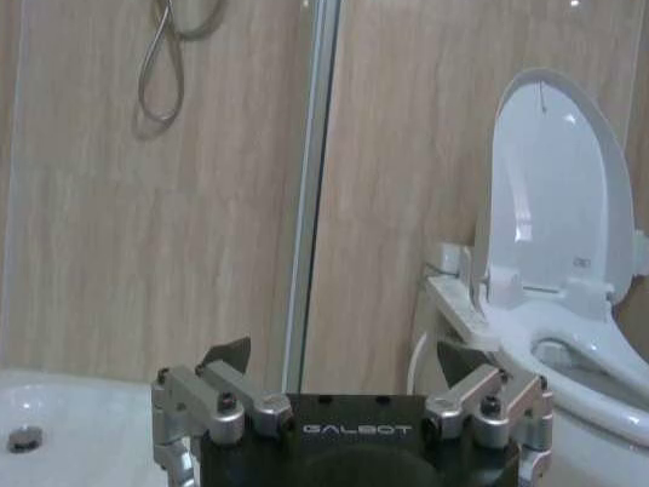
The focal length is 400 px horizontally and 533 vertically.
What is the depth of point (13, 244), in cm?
111.0
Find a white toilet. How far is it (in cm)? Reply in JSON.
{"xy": [528, 297], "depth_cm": 102.2}
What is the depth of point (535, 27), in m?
1.36
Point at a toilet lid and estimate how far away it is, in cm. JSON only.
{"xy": [557, 218], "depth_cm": 106.2}
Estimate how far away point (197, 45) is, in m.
1.19
